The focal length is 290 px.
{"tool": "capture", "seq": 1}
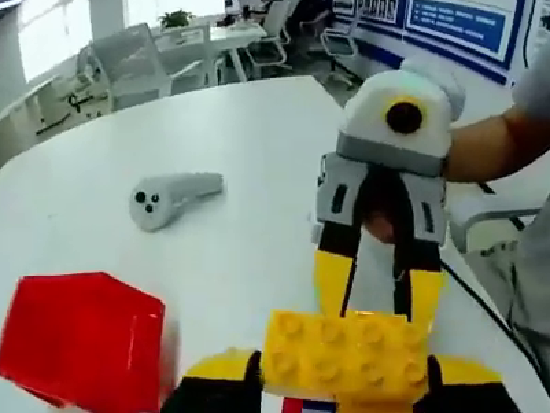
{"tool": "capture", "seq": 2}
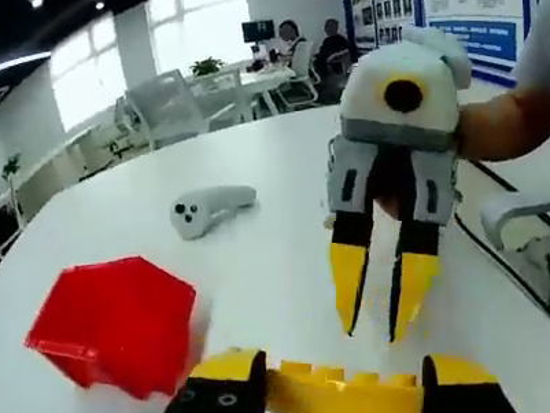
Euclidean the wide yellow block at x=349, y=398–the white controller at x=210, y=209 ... 0.346 m
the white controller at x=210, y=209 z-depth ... 0.408 m
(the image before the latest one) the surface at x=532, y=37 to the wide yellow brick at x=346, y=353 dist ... 1.669 m
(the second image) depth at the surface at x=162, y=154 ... 0.838 m
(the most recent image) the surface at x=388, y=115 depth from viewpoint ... 0.163 m
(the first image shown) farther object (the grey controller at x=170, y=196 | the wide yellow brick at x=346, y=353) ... the grey controller
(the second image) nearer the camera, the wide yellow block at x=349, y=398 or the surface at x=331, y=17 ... the wide yellow block at x=349, y=398
